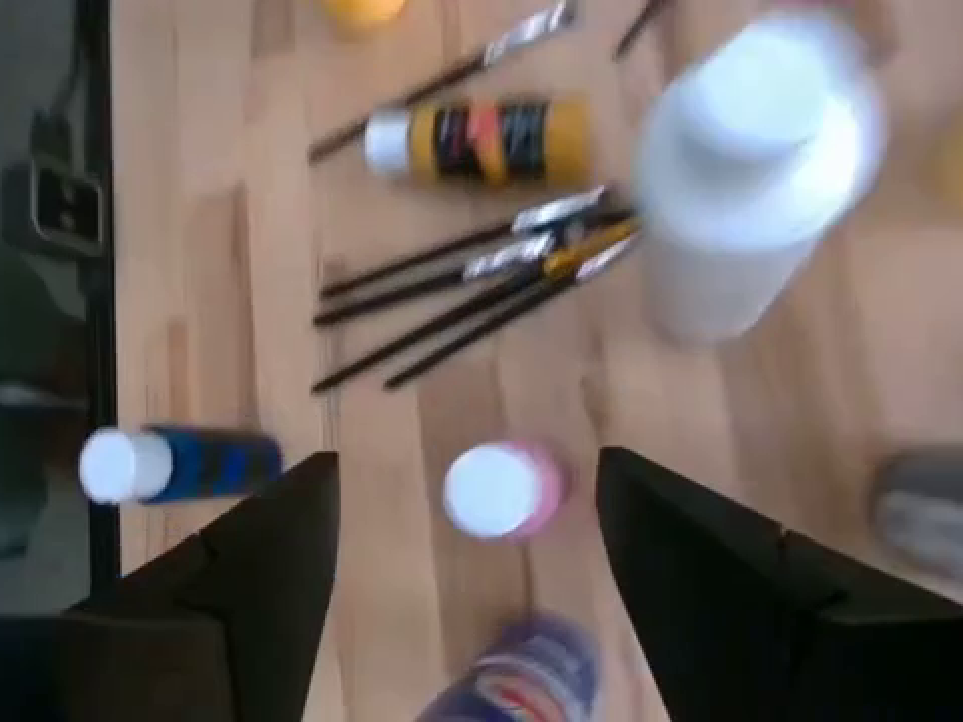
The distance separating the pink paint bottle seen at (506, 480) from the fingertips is 0.09 m.
